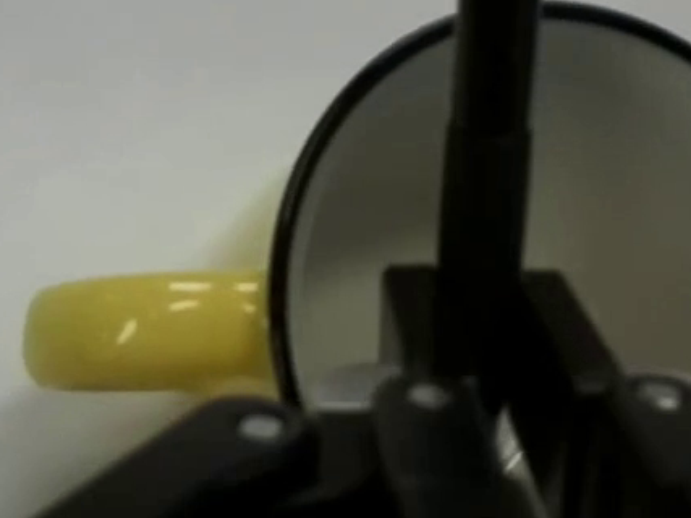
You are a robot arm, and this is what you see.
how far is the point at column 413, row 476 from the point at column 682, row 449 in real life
roughly 30 millimetres
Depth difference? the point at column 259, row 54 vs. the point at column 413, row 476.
My estimate is 146 millimetres.
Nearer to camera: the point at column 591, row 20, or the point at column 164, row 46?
It's the point at column 591, row 20.
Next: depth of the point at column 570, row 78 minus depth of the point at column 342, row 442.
About 71 millimetres further away.
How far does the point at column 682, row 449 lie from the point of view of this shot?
121 millimetres.
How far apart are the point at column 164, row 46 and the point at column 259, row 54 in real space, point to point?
Roughly 21 millimetres.
